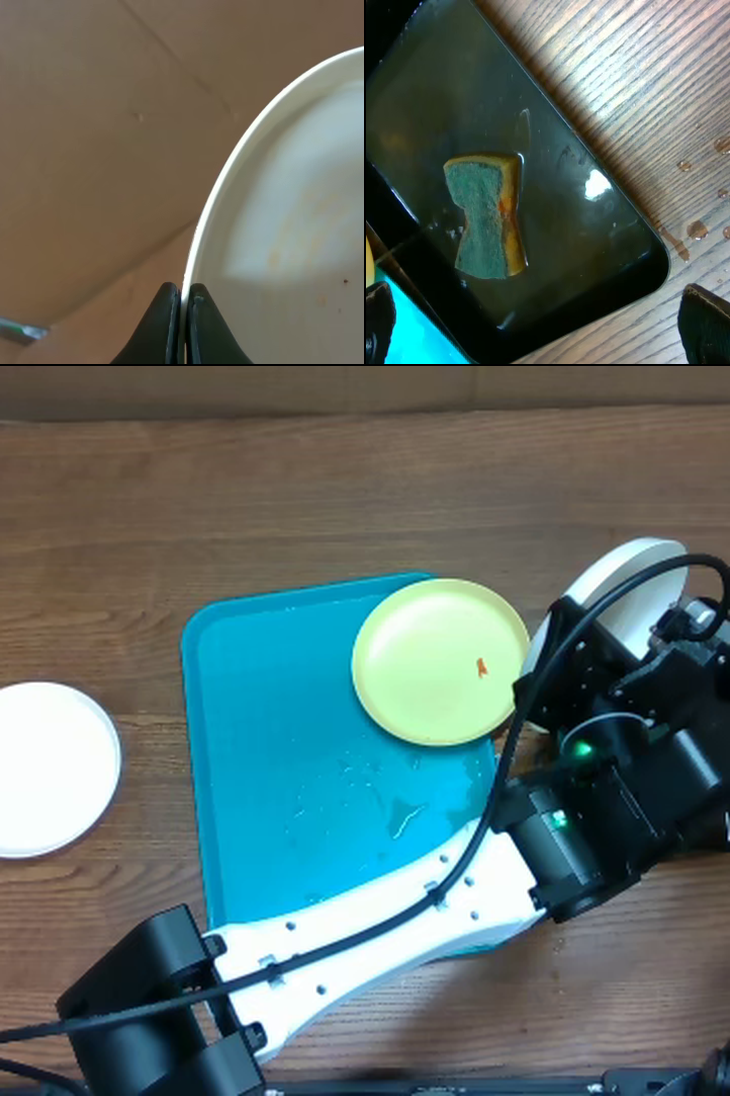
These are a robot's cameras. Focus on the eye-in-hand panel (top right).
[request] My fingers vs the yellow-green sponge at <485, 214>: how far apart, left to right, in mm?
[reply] Roughly 37 millimetres left for the yellow-green sponge at <485, 214>.
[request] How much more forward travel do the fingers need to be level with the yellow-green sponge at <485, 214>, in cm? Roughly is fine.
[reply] I'd say 14 centimetres.
